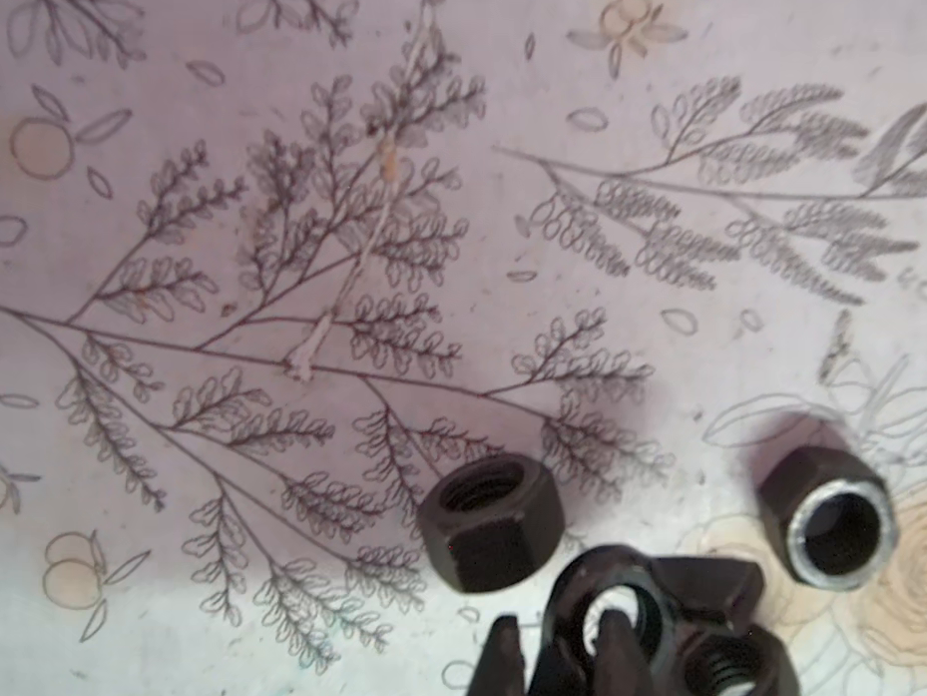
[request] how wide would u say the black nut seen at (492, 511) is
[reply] 2.2 centimetres
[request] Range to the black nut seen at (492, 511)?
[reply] 10.2 centimetres
